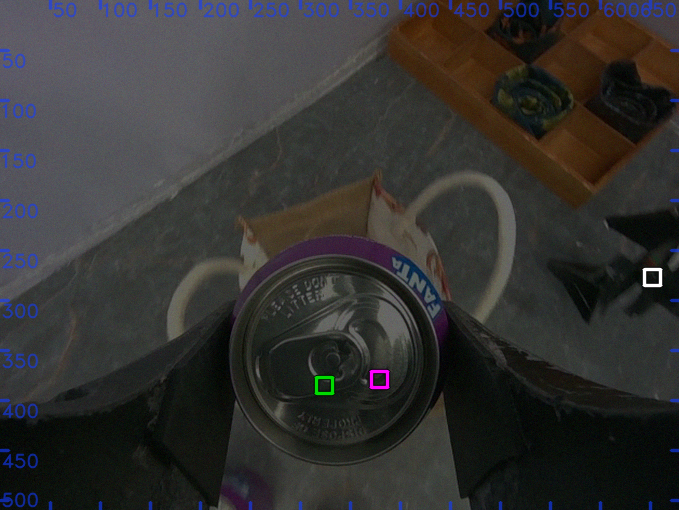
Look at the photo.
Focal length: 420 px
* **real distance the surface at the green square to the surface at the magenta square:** 0.6in
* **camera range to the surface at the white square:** 13.4in
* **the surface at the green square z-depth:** 4.2in
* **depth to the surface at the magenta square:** 4.3in
